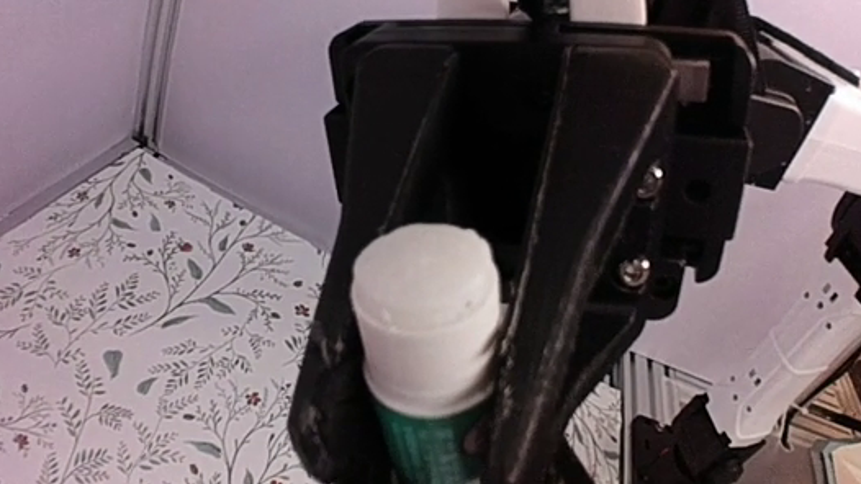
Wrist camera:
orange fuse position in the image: Orange fuse not found
